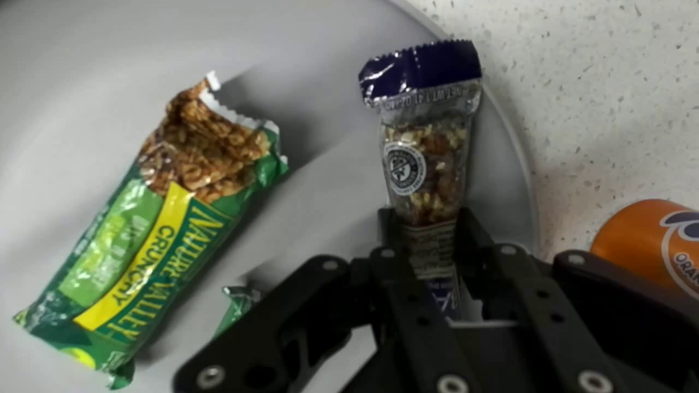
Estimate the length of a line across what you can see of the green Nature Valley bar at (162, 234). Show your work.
Actual size: about 4.1 cm
Endpoints: (111, 195), (204, 266)
Size in the image = sqrt((204 - 111)^2 + (266 - 195)^2) = 117 px
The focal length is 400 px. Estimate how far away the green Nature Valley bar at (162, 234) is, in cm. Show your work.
Depth = focal length * actual size / size in the image = 400 * 4.1 / 117 = 14.0 cm
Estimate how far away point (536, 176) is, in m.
0.186
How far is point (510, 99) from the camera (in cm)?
17.3
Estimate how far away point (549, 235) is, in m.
0.196
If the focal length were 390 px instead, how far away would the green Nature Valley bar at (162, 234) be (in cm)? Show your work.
Depth = focal length * actual size / size in the image = 390 * 4.1 / 117 = 13.7 cm
